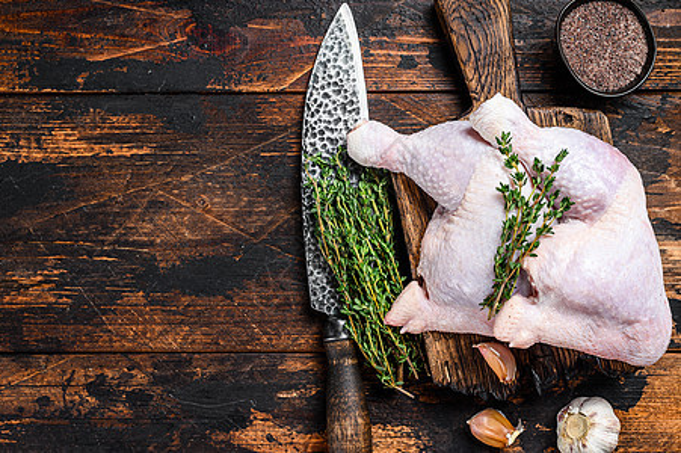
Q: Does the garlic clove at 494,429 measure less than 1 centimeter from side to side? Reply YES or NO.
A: NO
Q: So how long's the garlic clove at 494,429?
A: 3.7 centimeters
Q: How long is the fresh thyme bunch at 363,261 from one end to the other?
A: 17.0 centimeters
